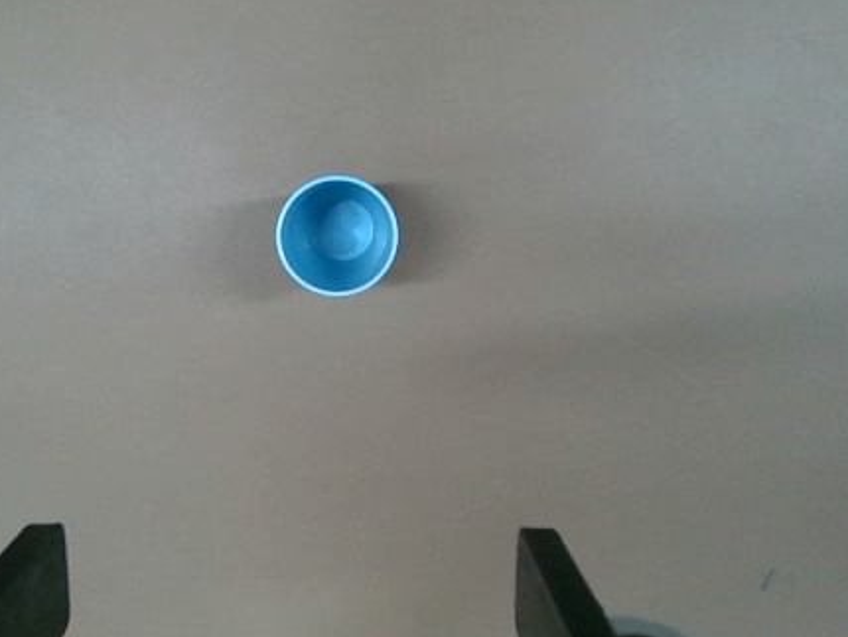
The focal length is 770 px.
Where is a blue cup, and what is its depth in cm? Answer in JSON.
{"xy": [336, 227], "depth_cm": 57.9}
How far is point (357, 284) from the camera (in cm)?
55.2
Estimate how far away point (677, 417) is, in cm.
59.9
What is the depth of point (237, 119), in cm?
58.5
